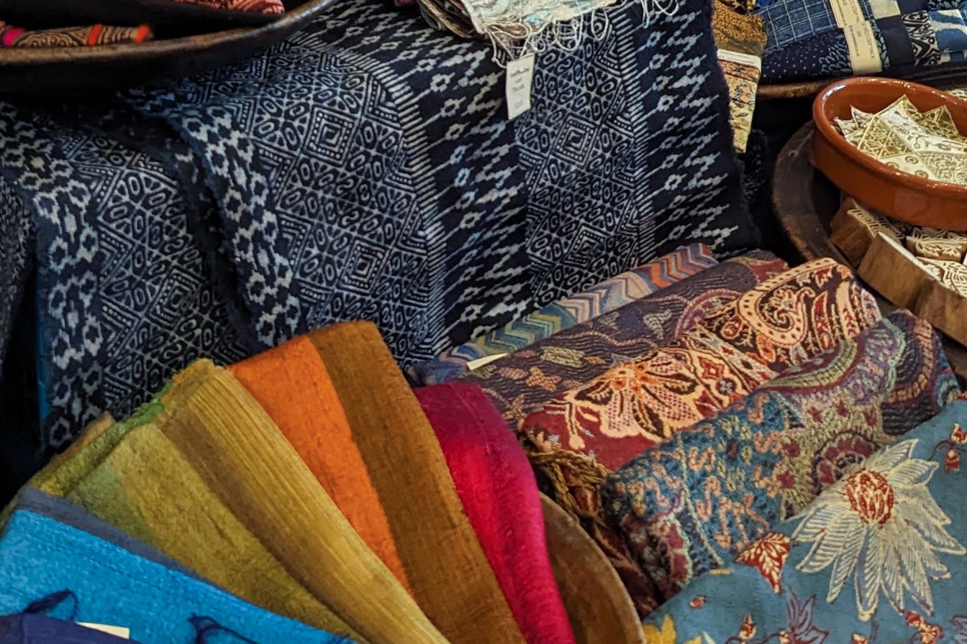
From this vantage point, how far off is the terracotta glazed bowl at (901, 184) in feet? Just the number. Answer: 5.1
How far away from the viewer does pixel (204, 299) sit in feet? Just the number. Answer: 4.5
distance from camera to the indigo patterned fabric at (774, 450) in feet? Just the number. Answer: 4.3
how far is the terracotta glazed bowl at (901, 184) from the indigo patterned fabric at (774, 450) in real life
[feet] Just the number. Answer: 1.1
Depth of pixel (792, 219) from the viewer in feet? Just the number. Answer: 5.3
i need the depth for pixel (350, 44)
[feet] Just the number. Answer: 4.7
Find the distance between pixel (867, 365) and the camera. [feet] Just the number. Answer: 4.5
